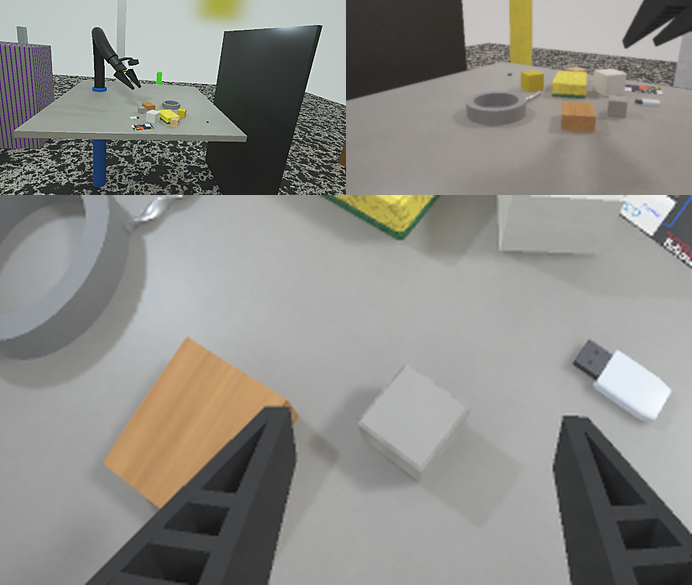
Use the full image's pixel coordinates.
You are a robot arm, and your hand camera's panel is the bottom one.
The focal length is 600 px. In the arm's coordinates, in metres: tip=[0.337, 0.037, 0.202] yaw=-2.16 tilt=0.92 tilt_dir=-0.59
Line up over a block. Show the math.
Block: pixel (187, 421)
Spot straight below the gripper: (421, 505)
Gap right in the picture ≈ -0.086 m
Gap up in the picture ≈ 0.021 m
Picture right, in the arm's axes = (cos(yaw), sin(yaw)) = (cos(-2.16), sin(-2.16)) = (-0.556, -0.831)
Picture up, in the arm's axes = (-sin(yaw), cos(yaw)) = (0.831, -0.556)
Move = gap right × picture right + gap up × picture up = -0.086 × (-0.556, -0.831) + 0.021 × (0.831, -0.556) = (0.065, 0.060) m
New position = tip + move = (0.337, 0.037) + (0.065, 0.060) = (0.402, 0.097) m
Length of the move = √(0.065² + 0.060²) = 0.088 m
Lined up before the move (within 0.02 m)? 0.088 ≥ 0.02, so no
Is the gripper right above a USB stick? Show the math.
USB stick: pixel (624, 380)
Spot straight below the gripper: (421, 505)
Gap right in the picture ≈ 0.079 m
Gap up in the picture ≈ 0.049 m
Picture right, in the arm's axes = (cos(yaw), sin(yaw)) = (cos(-2.16), sin(-2.16)) = (-0.556, -0.831)
Picture up, in the arm's axes = (-sin(yaw), cos(yaw)) = (0.831, -0.556)
Move = gap right × picture right + gap up × picture up = 0.079 × (-0.556, -0.831) + 0.049 × (0.831, -0.556) = (-0.003, -0.093) m
New position = tip + move = (0.337, 0.037) + (-0.003, -0.093) = (0.334, -0.056) m
Length of the move = √((-0.003)² + (-0.093)²) = 0.093 m
Lined up (within 0.02 m)? 0.093 ≥ 0.02, so no
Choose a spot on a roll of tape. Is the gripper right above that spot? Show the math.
Roll of tape: pixel (76, 288)
Spot straight below the gripper: (421, 505)
Gap right in the picture ≈ -0.151 m
Gap up in the picture ≈ 0.072 m
Picture right, in the arm's axes = (cos(yaw), sin(yaw)) = (cos(-2.16), sin(-2.16)) = (-0.556, -0.831)
Picture up, in the arm's axes = (-sin(yaw), cos(yaw)) = (0.831, -0.556)
Move = gap right × picture right + gap up × picture up = -0.151 × (-0.556, -0.831) + 0.072 × (0.831, -0.556) = (0.144, 0.085) m
New position = tip + move = (0.337, 0.037) + (0.144, 0.085) = (0.481, 0.122) m
Length of the move = √(0.144² + 0.085²) = 0.167 m
Lined up (within 0.02 m)? 0.167 ≥ 0.02, so no
